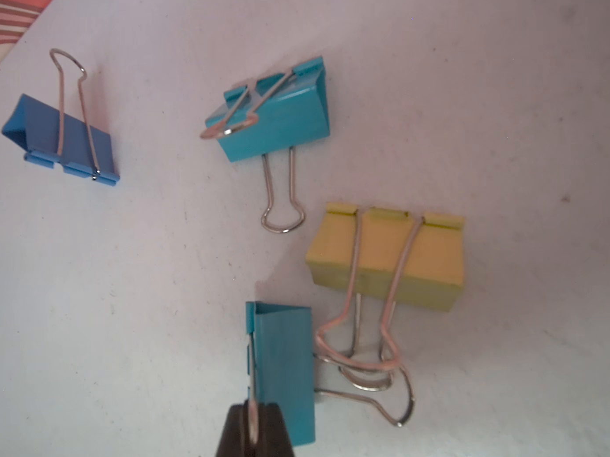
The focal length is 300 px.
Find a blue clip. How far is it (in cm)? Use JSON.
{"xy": [61, 139], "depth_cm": 16.1}
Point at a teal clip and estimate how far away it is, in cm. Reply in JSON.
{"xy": [284, 373], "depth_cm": 11.8}
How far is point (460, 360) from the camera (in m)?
0.110
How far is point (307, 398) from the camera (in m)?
0.121
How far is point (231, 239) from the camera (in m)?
0.151
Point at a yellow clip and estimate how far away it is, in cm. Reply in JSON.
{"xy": [387, 259], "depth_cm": 10.6}
